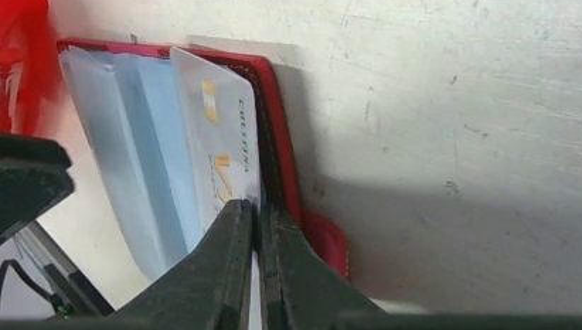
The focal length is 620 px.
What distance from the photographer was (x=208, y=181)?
0.566 feet

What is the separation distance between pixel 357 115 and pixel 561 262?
0.048m

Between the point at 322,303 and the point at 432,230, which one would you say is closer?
the point at 322,303

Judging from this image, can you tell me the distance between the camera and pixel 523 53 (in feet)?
0.297

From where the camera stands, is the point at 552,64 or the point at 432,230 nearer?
the point at 552,64

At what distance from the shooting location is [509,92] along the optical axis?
0.096 meters

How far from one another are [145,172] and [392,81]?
13.2cm

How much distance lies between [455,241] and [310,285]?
3.9 centimetres

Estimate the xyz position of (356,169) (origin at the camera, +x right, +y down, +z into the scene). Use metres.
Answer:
(0.014, 0.001, 0.136)

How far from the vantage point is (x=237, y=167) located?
6.03 inches

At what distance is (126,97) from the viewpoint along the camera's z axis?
214 mm

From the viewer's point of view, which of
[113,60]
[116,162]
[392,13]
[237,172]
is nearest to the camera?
[392,13]

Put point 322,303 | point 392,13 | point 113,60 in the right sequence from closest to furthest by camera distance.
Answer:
point 322,303
point 392,13
point 113,60

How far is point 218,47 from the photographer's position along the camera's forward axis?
0.163 meters

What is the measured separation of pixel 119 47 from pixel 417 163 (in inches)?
5.21

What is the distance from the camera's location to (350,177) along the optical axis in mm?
138

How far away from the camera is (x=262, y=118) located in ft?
0.480

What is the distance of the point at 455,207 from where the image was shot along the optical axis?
0.116 meters

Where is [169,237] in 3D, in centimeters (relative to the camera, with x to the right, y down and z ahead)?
(-4.6, 2.7, 23.4)

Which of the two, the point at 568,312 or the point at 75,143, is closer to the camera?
the point at 568,312

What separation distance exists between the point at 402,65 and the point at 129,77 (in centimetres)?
12.4

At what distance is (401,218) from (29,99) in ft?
0.838

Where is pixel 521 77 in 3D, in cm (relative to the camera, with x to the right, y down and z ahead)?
(3.4, -1.3, 9.3)
